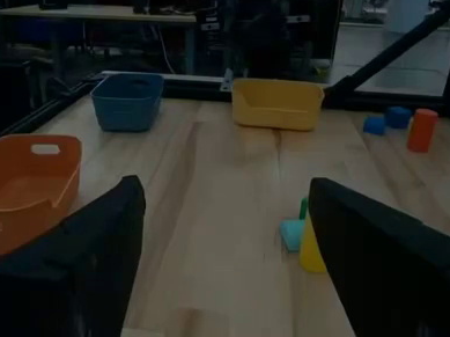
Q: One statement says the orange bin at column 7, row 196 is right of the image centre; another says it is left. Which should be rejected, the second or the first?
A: The first
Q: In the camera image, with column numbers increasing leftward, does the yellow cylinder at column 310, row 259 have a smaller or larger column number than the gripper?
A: Smaller
